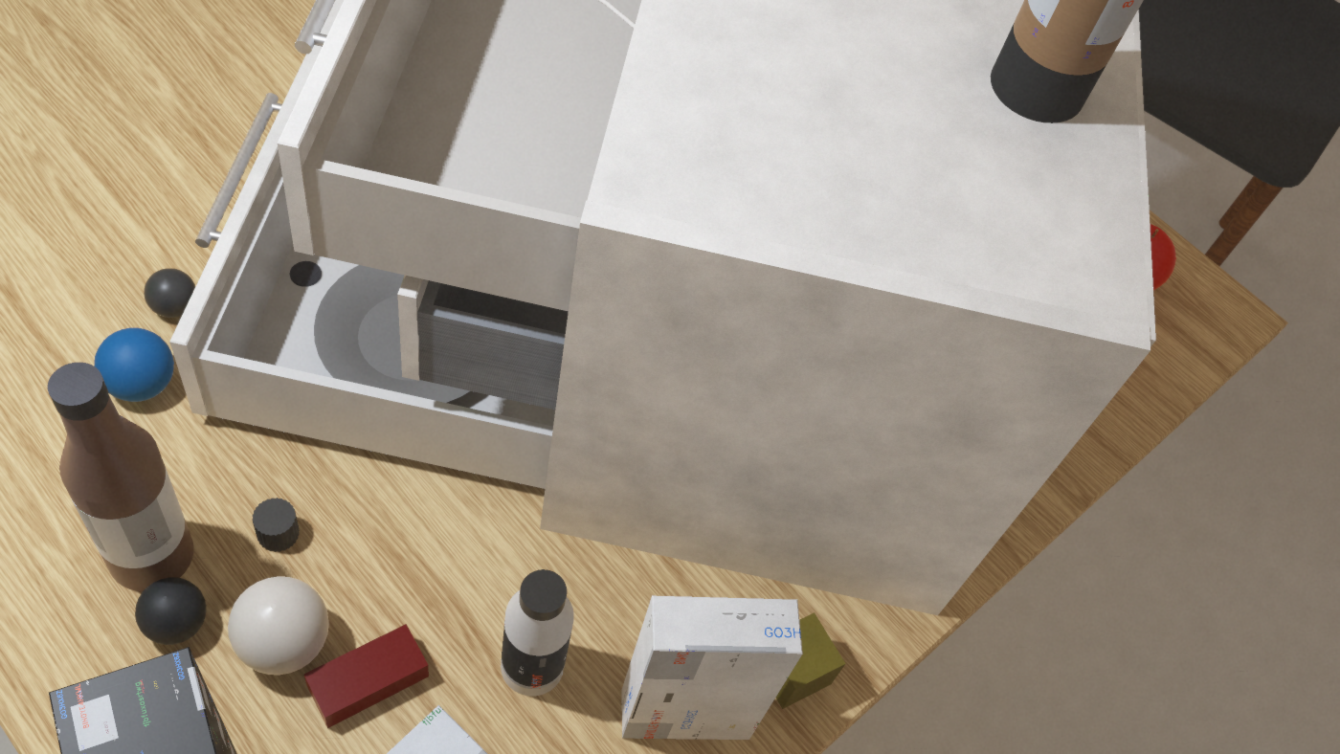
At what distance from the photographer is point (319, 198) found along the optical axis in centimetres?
76.0

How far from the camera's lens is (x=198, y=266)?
1091 millimetres

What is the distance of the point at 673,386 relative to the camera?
81.1 cm

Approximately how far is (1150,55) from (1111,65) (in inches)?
44.68

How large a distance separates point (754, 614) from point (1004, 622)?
3.761ft

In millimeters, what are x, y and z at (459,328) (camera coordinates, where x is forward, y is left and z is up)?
(845, 136, 31)

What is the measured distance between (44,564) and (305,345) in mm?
248

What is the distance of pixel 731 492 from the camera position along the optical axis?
908 millimetres

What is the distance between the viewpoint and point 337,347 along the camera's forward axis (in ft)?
3.380

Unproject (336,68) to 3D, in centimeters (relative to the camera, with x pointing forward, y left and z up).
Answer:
(76.3, 19.5, 18.1)

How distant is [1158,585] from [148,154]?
1.495 metres

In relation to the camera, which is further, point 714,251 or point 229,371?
point 229,371

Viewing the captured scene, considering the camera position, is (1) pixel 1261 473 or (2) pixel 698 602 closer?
(2) pixel 698 602

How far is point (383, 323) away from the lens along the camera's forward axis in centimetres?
105.8

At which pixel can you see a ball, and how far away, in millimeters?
(168, 292), 1030 millimeters

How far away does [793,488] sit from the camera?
0.889 m

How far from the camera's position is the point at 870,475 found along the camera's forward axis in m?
0.859

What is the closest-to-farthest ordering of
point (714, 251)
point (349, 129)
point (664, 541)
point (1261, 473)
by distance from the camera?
1. point (714, 251)
2. point (349, 129)
3. point (664, 541)
4. point (1261, 473)
